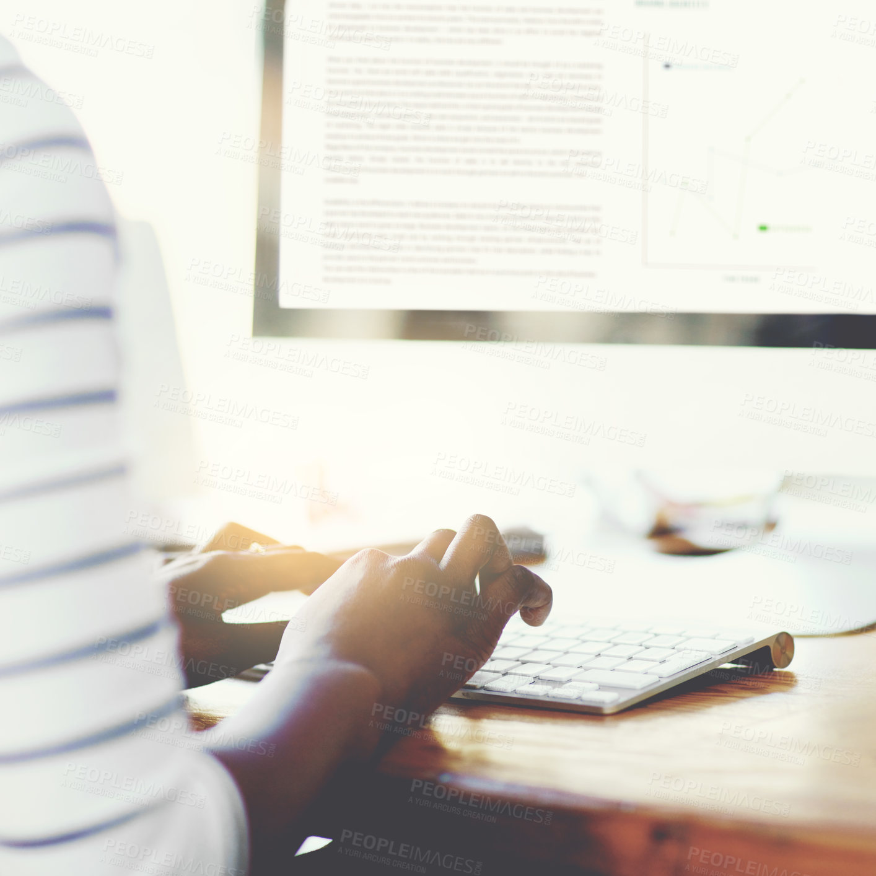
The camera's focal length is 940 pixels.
Measured point to point, the keyboard key at [617, 679] and the white keyboard at [603, 663] are 0.9 inches apart.
Measured point to point, point [492, 347] and point [556, 58] are 8.6 inches apart.
Measured point to point, point [650, 107] and point [428, 660] are 17.8 inches apart.
The white keyboard at [603, 663] lies at roughly 19.0 inches from the camera.
From where the picture was taken, the keyboard key at [617, 679] is about 18.1 inches away.
The distance between the lens and point [492, 347] is 28.3 inches.
The distance between the lens and point [650, 107] is 27.2 inches.
The camera is separated from point [556, 58] by 27.6 inches.
